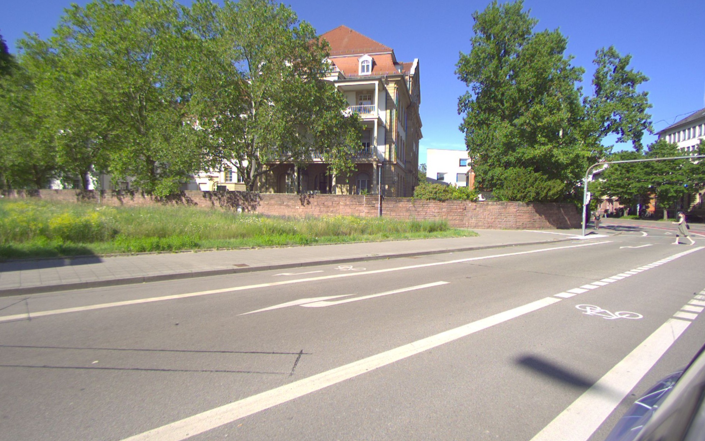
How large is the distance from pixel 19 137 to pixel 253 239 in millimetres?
36765

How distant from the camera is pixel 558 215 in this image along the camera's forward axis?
3472cm

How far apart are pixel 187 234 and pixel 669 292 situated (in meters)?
12.0

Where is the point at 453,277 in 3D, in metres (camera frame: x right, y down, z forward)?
(2.38, 1.29, 9.14)

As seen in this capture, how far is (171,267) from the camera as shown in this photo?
349 inches

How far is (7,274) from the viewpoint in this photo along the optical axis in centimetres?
738

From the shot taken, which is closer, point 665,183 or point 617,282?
point 617,282

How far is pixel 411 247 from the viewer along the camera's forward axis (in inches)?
589

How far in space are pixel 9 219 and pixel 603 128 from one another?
38.6 meters

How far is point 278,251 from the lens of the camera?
39.9ft

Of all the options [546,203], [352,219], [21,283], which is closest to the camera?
[21,283]

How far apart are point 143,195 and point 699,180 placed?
263 ft

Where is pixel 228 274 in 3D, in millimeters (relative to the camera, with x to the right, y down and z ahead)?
(-2937, 1226, 8961)

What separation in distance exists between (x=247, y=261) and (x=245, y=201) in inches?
919

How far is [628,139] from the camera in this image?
3018cm

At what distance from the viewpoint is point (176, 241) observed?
37.4 feet

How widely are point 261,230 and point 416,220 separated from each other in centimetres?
1252

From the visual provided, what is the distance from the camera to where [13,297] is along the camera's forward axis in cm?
625

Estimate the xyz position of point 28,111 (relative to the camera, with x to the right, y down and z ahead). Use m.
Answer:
(-29.58, -9.55, 33.70)

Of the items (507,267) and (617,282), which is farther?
(507,267)

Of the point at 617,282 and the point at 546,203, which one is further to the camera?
the point at 546,203

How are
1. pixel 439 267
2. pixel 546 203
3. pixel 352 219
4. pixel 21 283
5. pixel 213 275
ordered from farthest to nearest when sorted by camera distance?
pixel 546 203 > pixel 352 219 > pixel 439 267 > pixel 213 275 > pixel 21 283

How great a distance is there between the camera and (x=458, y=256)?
13499 millimetres
